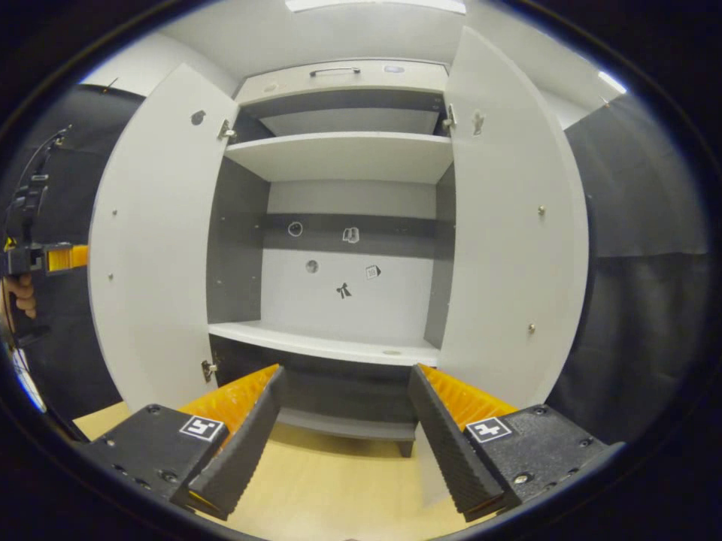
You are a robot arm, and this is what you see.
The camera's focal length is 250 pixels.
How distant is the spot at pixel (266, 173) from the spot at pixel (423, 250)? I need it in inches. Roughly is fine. 19
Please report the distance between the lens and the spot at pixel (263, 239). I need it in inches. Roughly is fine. 27
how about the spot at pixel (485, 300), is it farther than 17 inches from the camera No.
